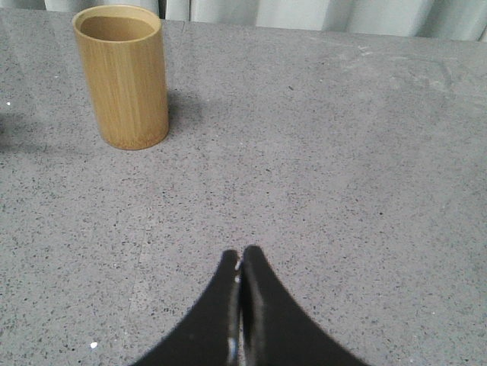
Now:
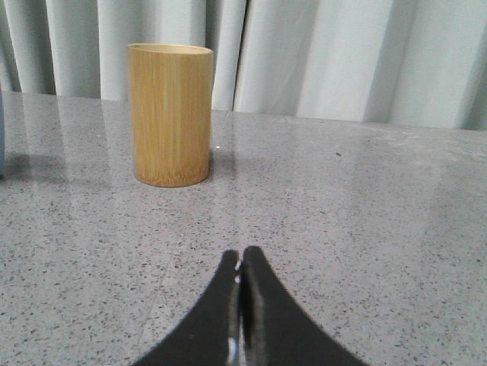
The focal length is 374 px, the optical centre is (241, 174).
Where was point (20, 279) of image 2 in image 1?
[30, 266]
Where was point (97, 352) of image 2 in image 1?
[101, 324]
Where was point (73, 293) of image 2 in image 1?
[74, 276]
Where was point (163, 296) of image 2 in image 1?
[142, 271]
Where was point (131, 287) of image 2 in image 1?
[116, 266]
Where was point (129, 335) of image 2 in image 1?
[121, 308]
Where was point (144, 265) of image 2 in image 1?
[123, 243]
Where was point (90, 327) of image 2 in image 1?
[92, 304]
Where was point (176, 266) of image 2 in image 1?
[148, 242]
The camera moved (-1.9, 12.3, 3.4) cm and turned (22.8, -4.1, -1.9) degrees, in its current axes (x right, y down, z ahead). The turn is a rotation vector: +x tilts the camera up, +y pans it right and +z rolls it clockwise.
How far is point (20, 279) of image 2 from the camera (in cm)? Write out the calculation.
In image 1: (30, 266)
Lens distortion: small
With the camera's turn undone = (30, 266) rotated by (-22.8, 4.1, 1.9) degrees = (21, 435)
Parallax in y = 435 − 279 = 156 px
Pixels from centre = 435 − 174 = 261 px
Depth = (focal length × move down − pixels from centre × move ahead) ÷ parallax = (374 × 12.3 − 261 × 3.4) ÷ 156 = (4600.2 − 887.4) ÷ 156 = 3712.8 ÷ 156 = 23.8 cm
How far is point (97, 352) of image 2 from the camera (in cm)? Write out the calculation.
In image 1: (101, 324)
Lens distortion: small
With the camera's turn undone = (101, 324) rotated by (-22.8, 4.1, 1.9) degrees = (86, 528)
Parallax in y = 528 − 352 = 176 px
Pixels from centre = 528 − 174 = 354 px
Depth = (focal length × move down − pixels from centre × move ahead) ÷ parallax = (374 × 12.3 − 354 × 3.4) ÷ 176 = (4600.2 − 1203.6) ÷ 176 = 3396.6 ÷ 176 = 19.3 cm
